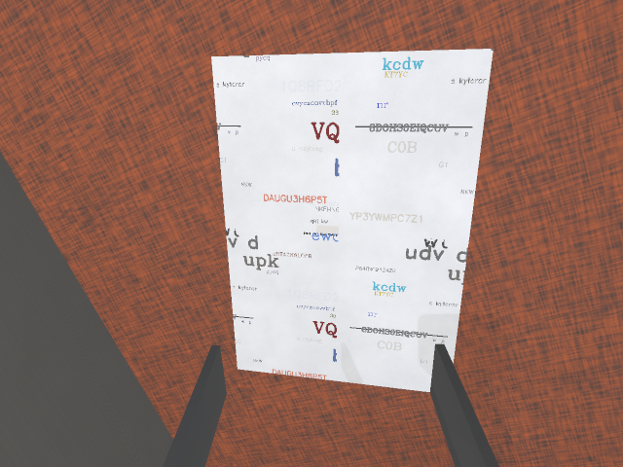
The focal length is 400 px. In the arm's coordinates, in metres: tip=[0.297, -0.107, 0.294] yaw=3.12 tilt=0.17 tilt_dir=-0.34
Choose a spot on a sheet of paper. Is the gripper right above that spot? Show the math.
Sheet of paper: at (348, 207)
Going straight down, the gripper lands at: (362, 219)
Offset right in the picture ≈ -0.011 m
Offset up in the picture ≈ 0.010 m
Picture right, in the arm's axes = (cos(yaw), sin(yaw)) = (cos(3.12), sin(3.12)) = (-1.000, 0.022)
Picture up, in the arm's axes = (-sin(yaw), cos(yaw)) = (-0.022, -1.000)
Move = offset right × picture right + offset up × picture up = -0.011 × (-1.000, 0.022) + 0.010 × (-0.022, -1.000) = (0.011, -0.010) m
Target = tip + move = (0.297, -0.107) + (0.011, -0.010) = (0.308, -0.117) m
Distance to move = √(0.011² + (-0.010)²) = 0.015 m
Lined up (within 0.02 m)? 0.015 < 0.02, so yes
